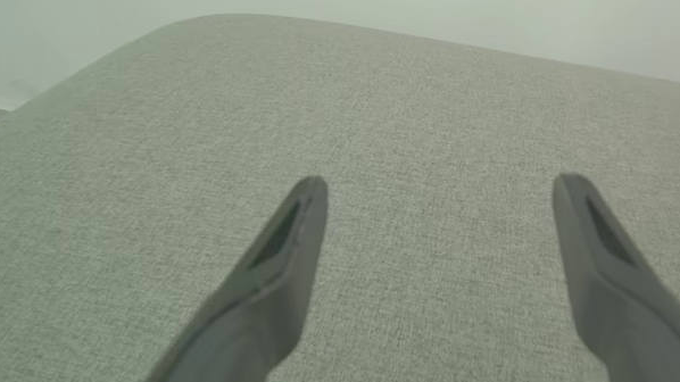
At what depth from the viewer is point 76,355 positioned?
223 millimetres

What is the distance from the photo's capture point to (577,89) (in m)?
0.388

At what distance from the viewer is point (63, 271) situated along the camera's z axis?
0.256m

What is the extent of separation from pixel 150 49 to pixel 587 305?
446 mm

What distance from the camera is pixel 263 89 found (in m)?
0.382

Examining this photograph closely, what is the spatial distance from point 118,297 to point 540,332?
0.172 metres

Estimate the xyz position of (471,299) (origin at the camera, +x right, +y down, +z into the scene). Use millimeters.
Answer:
(55, 46, 228)

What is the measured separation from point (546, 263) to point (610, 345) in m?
0.172

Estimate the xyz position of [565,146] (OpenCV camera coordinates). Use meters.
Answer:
(0.135, -0.027, 0.313)

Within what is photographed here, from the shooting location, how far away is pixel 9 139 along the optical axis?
35.5 cm

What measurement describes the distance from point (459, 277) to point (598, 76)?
273mm

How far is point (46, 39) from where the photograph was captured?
821 millimetres

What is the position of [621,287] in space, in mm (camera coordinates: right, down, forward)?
(40, 14, 74)

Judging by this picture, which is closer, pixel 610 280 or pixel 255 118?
pixel 610 280

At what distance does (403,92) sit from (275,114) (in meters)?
0.086

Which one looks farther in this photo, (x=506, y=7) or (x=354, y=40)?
(x=506, y=7)

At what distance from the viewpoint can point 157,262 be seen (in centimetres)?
25.6

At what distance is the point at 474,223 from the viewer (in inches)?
10.27

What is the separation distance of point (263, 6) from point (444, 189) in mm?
492

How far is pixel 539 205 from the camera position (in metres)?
0.270

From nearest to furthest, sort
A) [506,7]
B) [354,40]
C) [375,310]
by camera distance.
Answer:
1. [375,310]
2. [354,40]
3. [506,7]

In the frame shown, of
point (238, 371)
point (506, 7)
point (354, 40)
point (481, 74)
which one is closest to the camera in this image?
point (238, 371)
